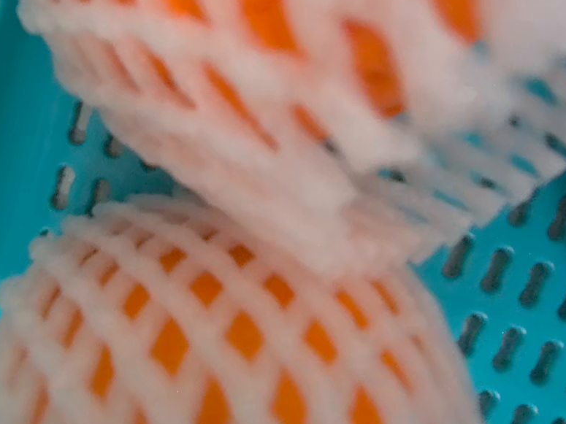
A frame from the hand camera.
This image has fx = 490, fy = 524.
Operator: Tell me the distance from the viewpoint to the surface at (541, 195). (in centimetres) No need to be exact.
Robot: 12 centimetres
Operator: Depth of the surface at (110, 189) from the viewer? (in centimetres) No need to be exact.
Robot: 11 centimetres
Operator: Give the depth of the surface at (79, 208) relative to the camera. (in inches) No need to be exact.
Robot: 4 inches
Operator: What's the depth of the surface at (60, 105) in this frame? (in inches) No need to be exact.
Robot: 4 inches
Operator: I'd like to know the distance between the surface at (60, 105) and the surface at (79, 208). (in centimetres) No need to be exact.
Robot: 2 centimetres
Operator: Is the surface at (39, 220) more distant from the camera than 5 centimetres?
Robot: yep
